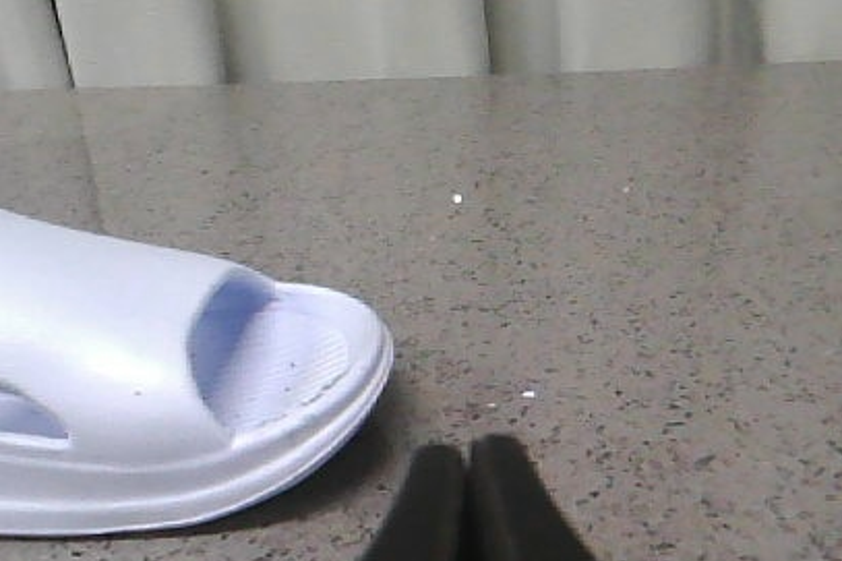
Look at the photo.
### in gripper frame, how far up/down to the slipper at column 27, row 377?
43 mm down

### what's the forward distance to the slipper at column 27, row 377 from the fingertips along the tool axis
Around 116 mm

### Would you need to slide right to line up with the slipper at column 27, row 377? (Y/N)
N

